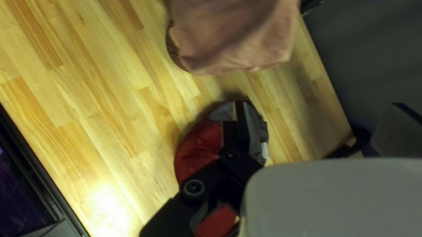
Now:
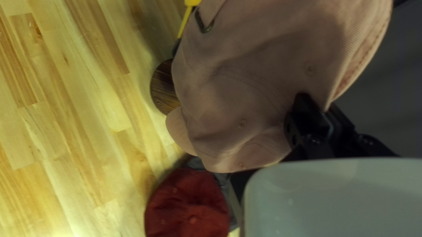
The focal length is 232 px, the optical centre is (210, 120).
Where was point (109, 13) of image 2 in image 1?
out of view
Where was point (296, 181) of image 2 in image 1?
on the gripper
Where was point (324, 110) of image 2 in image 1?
on the gripper
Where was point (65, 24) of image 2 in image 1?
out of view
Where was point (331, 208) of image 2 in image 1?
on the gripper
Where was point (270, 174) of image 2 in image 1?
on the gripper
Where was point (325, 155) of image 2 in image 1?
on the gripper
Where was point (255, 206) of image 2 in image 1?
on the gripper
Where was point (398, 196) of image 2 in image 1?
on the gripper
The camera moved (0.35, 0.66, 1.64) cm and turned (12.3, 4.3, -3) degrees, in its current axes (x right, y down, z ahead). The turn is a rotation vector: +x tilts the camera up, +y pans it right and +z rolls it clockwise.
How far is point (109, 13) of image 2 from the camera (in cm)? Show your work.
Same point in image 1: out of view, so can't triangulate
Estimated depth ≈ 55.3 cm
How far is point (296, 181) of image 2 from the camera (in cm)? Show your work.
Same point in image 1: it moves with the camera, so can't triangulate
Estimated depth ≈ 7.1 cm
